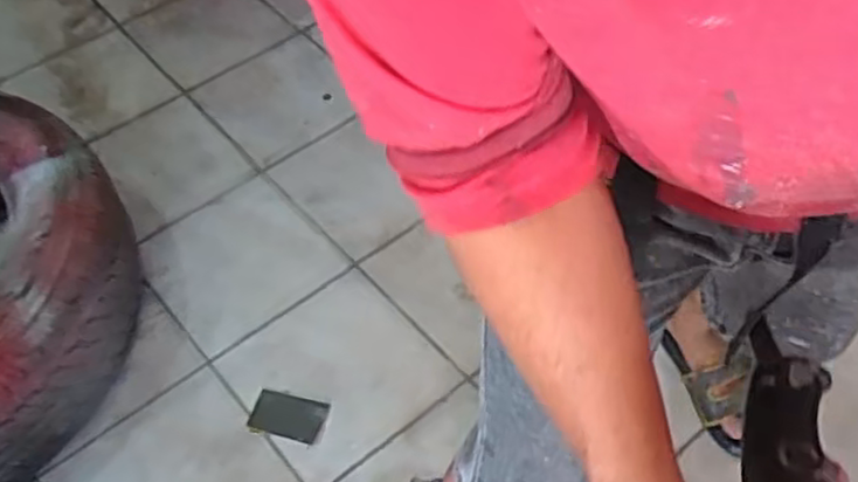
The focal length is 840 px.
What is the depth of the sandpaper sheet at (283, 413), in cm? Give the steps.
Endpoints: (253, 407), (324, 424)
Real size: about 11.2 cm
Size in pixels = sqrt((324 - 253)^2 + (424 - 407)^2) = 73 px
Distance from the camera = focal length * real size / size in pixels = 840 * 11.2 / 73 = 128.9 cm
